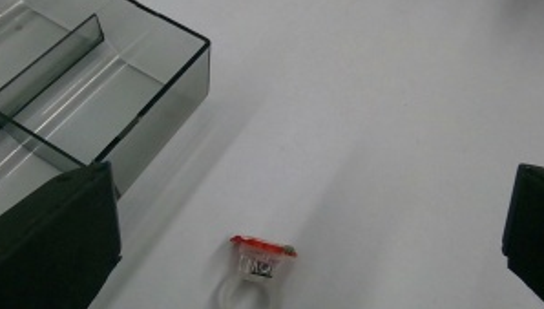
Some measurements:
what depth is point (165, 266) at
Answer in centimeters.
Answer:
15.7
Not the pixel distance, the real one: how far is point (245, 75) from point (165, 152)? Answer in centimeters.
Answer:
5.9
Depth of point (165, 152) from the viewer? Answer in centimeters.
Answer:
17.9
